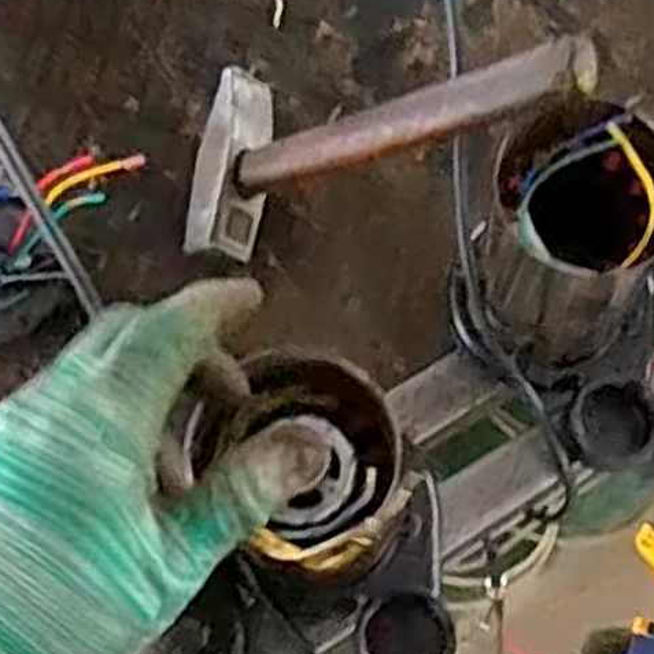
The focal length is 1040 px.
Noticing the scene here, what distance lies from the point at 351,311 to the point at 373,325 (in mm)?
16

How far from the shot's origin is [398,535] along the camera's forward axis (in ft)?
1.880

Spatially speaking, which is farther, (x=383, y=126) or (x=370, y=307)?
(x=370, y=307)

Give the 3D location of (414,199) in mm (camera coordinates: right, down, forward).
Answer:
(56, -79, 661)

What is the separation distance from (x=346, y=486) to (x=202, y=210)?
223 mm

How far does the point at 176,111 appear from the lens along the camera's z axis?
0.708 meters

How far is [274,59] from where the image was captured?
0.718m

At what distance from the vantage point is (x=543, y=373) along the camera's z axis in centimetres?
60.4

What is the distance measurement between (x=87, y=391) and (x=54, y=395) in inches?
0.42

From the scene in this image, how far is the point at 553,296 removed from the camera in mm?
547

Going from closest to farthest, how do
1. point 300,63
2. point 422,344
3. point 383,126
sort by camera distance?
point 383,126 < point 422,344 < point 300,63

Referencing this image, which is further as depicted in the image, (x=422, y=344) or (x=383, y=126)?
(x=422, y=344)

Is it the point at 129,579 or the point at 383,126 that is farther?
the point at 383,126

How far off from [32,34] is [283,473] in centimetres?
47.1

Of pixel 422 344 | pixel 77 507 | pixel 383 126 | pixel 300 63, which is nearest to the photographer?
pixel 77 507

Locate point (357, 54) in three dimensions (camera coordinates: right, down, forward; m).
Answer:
(0.022, -0.180, 0.717)

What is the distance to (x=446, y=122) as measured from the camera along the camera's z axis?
519 mm

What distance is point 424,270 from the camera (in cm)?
65.6

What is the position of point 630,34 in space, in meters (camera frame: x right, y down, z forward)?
(0.206, -0.198, 0.708)

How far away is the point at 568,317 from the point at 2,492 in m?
0.324

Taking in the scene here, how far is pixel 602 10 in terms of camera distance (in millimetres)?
719

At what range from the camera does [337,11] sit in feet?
2.398

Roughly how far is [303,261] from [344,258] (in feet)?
0.085
